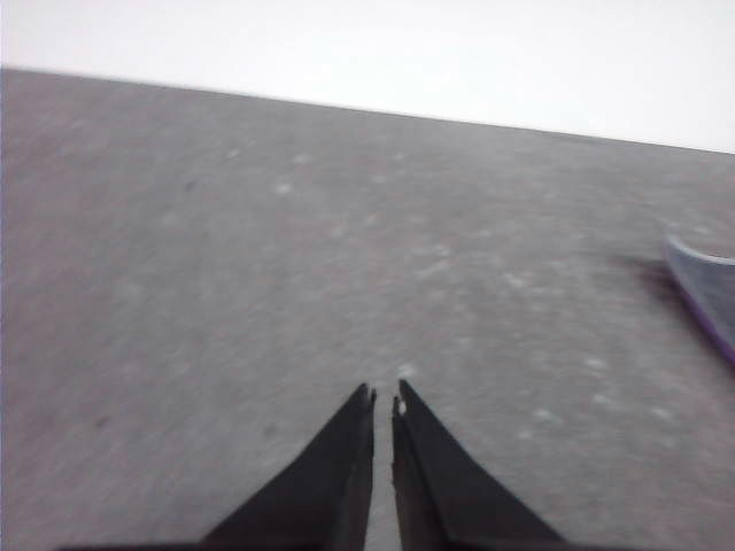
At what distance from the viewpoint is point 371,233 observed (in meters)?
0.427

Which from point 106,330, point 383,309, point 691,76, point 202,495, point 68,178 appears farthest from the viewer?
point 691,76

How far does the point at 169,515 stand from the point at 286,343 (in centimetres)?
11.3

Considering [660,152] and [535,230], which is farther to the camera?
[660,152]

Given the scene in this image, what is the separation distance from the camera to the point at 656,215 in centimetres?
56.6

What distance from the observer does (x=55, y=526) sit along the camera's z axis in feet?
0.639

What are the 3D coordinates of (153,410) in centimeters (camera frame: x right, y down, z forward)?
(-10.8, 6.4, 24.7)

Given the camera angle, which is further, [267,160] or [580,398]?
[267,160]

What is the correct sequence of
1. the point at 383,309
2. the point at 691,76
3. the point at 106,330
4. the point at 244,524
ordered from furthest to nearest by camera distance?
the point at 691,76 → the point at 383,309 → the point at 106,330 → the point at 244,524

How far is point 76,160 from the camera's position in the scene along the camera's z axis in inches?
17.39

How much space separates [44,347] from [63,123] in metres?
0.325

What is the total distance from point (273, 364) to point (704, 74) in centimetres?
78.8

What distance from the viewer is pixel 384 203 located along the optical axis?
1.568 feet

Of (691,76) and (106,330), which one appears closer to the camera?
(106,330)

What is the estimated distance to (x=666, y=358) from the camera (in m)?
0.352

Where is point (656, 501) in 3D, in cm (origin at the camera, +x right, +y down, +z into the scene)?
(13.3, 11.0, 25.4)

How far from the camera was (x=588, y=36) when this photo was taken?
70.2 centimetres

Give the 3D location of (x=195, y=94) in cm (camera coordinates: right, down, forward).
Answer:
(-22.9, -22.1, 64.3)

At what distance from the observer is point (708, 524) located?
0.811 ft

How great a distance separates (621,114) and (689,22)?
0.461 ft

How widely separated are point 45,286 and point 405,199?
0.979 feet

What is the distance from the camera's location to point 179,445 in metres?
0.233

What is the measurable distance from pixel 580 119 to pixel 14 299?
0.731 meters
